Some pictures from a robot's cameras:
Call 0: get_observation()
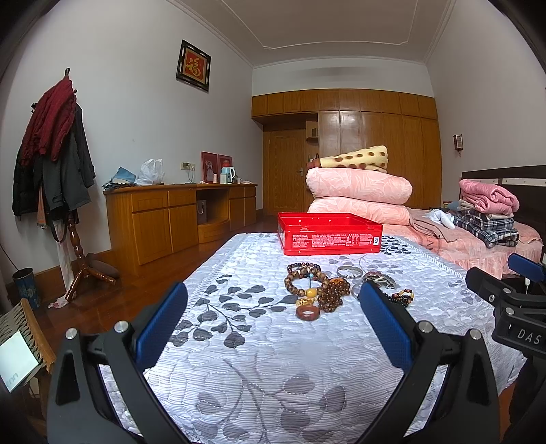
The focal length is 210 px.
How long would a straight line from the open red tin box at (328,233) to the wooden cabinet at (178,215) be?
Somewhere around 5.3 ft.

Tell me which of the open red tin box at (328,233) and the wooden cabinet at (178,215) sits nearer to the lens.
That would be the open red tin box.

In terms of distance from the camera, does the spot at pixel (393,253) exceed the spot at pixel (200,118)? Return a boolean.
False

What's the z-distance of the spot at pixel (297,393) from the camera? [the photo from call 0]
The camera is 0.4 ft from the spot at pixel (297,393).

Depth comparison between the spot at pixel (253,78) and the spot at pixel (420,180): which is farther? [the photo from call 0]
My answer is the spot at pixel (253,78).

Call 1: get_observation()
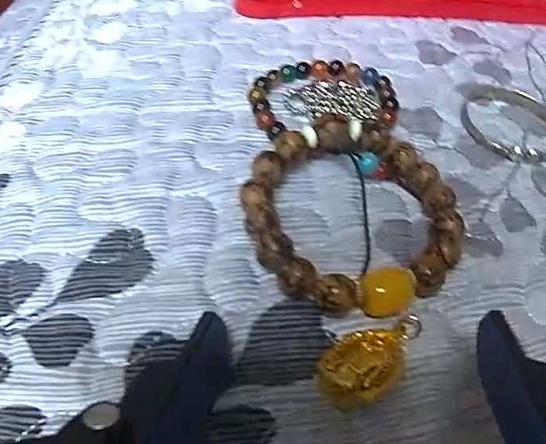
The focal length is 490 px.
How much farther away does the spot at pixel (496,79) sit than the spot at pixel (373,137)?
0.2 ft, approximately.

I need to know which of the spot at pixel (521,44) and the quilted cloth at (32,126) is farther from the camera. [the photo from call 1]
The spot at pixel (521,44) is the farther one.

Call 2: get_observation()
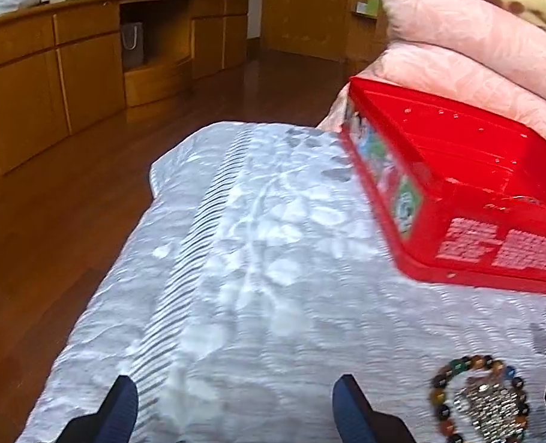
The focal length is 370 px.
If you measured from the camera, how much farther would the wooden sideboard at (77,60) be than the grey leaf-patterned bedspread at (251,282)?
Depth difference is 3.6 ft.

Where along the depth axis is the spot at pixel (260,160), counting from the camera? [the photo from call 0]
It's about 14.2 ft away.

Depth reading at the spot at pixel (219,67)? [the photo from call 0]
Roughly 8.6 ft.

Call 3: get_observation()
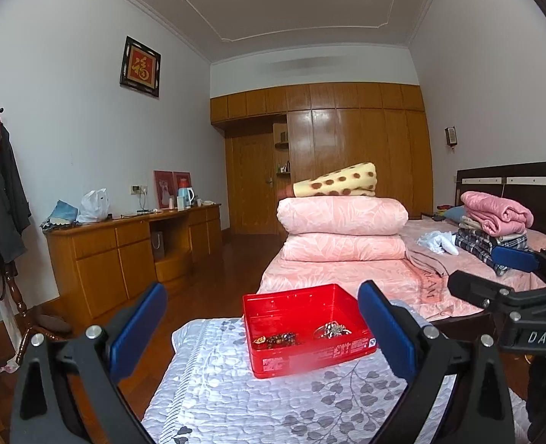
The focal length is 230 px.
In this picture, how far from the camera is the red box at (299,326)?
Maybe 1.6 ft.

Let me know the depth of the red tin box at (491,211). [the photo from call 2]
Roughly 0.6 ft from the viewpoint.

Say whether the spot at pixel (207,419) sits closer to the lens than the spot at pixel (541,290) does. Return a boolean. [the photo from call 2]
True

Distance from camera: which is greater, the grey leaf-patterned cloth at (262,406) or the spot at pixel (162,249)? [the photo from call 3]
I'd go with the spot at pixel (162,249).

